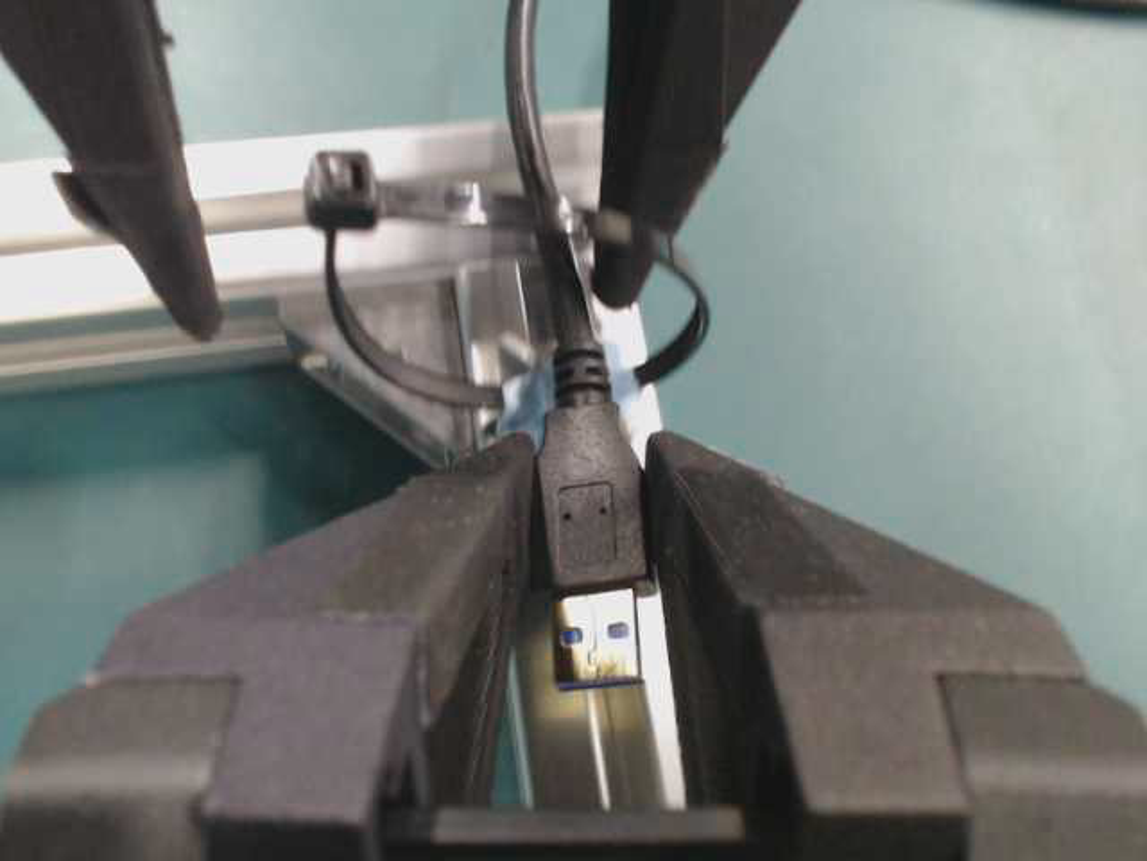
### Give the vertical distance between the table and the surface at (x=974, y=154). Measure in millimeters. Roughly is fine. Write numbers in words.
Zero millimetres

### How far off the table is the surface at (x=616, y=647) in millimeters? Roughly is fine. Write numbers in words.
Sixty-three millimetres

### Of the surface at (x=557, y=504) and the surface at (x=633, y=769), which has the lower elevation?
The surface at (x=633, y=769)

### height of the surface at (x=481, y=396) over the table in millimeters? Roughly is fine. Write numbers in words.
Forty-six millimetres

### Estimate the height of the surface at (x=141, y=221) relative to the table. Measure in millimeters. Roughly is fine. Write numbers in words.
Ninety millimetres

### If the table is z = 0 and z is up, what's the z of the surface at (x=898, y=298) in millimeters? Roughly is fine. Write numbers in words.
Zero millimetres

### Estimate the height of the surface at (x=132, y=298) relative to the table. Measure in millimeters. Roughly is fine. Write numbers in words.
Thirty-two millimetres

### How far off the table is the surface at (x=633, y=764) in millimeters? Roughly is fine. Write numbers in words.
Twenty-five millimetres

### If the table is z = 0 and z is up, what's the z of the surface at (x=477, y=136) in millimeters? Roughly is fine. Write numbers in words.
Forty millimetres

